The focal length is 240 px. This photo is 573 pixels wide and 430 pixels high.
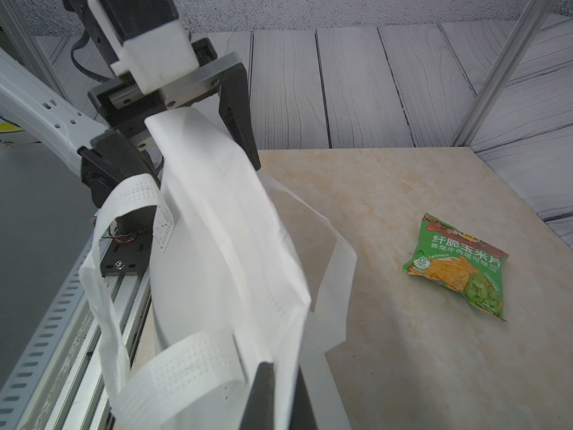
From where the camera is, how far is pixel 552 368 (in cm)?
30.9

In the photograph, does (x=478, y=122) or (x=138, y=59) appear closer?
(x=138, y=59)

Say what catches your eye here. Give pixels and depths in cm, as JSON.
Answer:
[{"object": "green snack packet", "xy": [458, 264], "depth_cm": 35.2}]

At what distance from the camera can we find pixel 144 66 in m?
0.122

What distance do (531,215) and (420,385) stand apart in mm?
419

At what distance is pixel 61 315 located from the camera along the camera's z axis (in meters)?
0.310

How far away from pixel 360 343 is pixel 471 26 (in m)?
0.639

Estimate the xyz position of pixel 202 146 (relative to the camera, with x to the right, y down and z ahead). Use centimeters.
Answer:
(-5.1, -3.7, 14.3)

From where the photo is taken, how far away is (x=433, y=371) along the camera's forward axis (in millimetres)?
296

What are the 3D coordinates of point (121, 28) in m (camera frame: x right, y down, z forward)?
(-0.078, -0.082, 0.113)

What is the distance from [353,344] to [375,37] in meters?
0.568

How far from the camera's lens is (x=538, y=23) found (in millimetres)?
519

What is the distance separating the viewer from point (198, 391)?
0.097 meters

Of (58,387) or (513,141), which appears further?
(513,141)

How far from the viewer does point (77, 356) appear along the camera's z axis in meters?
0.278

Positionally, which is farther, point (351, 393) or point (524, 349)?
point (524, 349)

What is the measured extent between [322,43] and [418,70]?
0.228m

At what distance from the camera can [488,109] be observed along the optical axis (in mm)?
623
